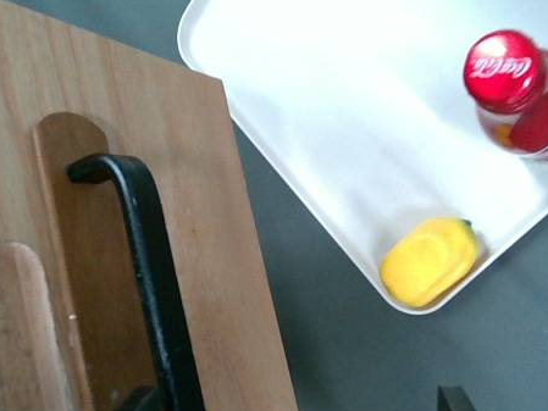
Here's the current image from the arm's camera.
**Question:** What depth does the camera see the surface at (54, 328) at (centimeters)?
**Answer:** 16.0

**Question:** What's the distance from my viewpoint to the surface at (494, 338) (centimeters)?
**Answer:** 35.3

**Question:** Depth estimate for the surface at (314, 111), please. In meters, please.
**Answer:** 0.437

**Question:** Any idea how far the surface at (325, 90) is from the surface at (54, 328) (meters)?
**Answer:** 0.329

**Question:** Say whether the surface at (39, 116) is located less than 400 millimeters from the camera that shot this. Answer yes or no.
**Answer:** yes

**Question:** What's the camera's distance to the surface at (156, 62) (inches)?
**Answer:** 9.6

